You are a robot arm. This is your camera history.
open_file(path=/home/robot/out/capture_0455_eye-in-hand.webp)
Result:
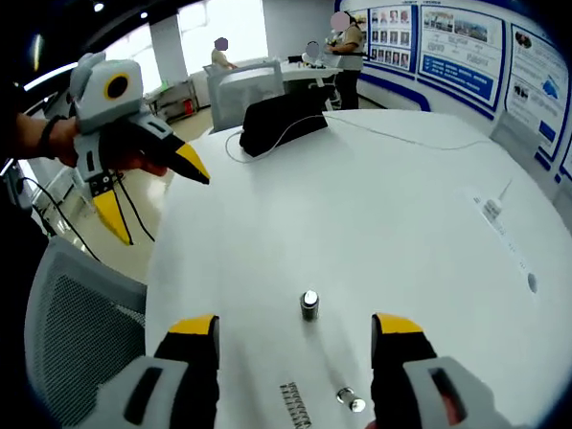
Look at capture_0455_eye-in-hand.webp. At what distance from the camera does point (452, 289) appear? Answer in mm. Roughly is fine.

174

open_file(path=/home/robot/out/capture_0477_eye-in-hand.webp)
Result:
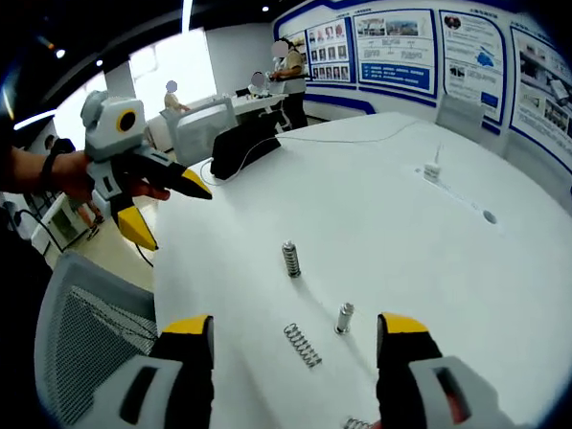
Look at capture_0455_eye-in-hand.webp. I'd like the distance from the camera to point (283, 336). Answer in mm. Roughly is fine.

177

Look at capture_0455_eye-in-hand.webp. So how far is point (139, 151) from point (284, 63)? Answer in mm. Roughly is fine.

2926

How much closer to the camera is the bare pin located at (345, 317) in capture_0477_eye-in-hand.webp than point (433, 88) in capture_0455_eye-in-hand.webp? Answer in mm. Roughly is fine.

1406

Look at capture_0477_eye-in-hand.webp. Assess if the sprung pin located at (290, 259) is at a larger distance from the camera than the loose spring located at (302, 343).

yes

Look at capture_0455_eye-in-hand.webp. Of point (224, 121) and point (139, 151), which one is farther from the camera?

point (224, 121)

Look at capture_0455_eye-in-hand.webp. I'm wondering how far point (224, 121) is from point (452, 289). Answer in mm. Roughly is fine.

1254

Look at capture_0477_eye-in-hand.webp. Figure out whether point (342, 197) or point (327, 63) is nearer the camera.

point (342, 197)

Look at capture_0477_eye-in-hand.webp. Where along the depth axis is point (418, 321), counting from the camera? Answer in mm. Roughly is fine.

169

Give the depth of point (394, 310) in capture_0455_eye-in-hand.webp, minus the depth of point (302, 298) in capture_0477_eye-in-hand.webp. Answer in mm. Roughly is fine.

-47

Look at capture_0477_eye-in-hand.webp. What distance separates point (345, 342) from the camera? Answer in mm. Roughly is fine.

174

